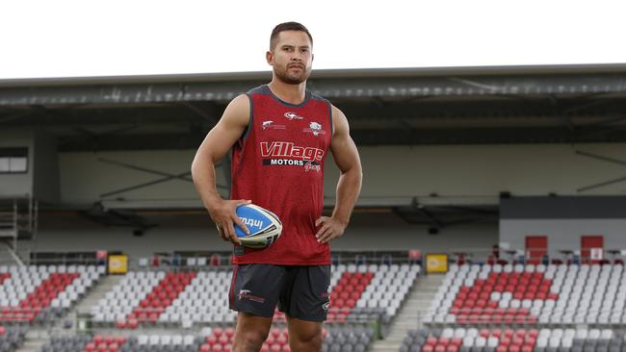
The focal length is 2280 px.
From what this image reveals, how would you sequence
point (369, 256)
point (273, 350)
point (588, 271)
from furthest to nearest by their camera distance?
1. point (369, 256)
2. point (588, 271)
3. point (273, 350)

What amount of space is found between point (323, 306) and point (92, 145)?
63.3 meters

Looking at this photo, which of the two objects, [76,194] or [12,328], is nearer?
[12,328]

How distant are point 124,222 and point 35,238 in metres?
4.24

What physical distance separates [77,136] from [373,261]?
35.3 ft

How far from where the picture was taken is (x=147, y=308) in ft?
204

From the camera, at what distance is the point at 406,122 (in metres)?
69.1

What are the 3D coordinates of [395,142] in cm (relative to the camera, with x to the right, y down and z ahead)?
(260, -105, 7185)

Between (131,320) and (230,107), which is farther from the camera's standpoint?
(131,320)

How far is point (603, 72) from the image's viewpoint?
56.5m

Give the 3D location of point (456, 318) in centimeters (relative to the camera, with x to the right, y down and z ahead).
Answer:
(354, 354, 5642)

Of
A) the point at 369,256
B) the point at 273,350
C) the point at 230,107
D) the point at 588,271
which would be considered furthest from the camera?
the point at 369,256

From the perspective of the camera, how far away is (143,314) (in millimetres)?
60926

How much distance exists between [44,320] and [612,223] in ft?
61.0

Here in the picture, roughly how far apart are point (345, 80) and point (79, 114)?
42.3 ft

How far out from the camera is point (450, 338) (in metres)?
52.7

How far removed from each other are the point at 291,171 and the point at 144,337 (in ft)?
144

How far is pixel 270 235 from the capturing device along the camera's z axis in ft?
39.0

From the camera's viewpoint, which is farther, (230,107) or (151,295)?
(151,295)

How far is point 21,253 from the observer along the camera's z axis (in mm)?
75124

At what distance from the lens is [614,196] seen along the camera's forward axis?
2736 inches

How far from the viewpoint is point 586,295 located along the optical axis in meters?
58.0

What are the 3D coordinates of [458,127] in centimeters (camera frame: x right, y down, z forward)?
(451, -150, 7037)
